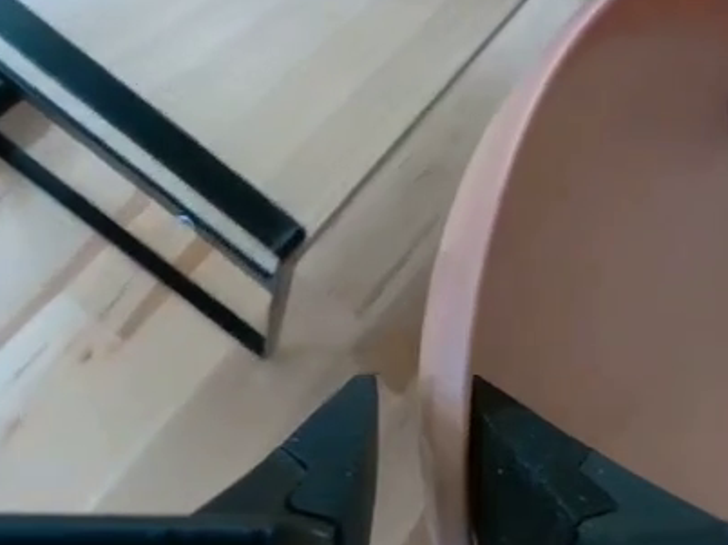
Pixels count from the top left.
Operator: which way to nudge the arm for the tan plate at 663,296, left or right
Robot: right
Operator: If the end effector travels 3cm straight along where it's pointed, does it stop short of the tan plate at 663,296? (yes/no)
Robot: yes
